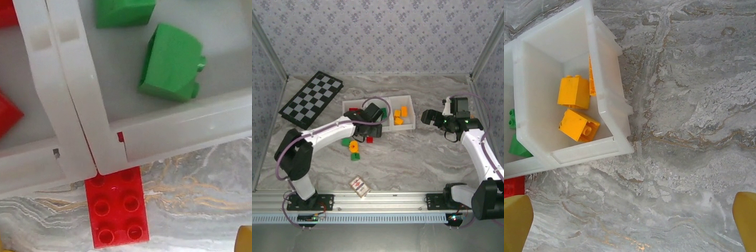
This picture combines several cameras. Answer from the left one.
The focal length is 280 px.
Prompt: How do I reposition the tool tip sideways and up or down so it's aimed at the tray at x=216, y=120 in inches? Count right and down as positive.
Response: (1.8, -0.9)

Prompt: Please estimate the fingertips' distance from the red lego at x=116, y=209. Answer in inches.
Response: 2.4

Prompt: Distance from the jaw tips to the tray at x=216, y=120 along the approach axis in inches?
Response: 2.1

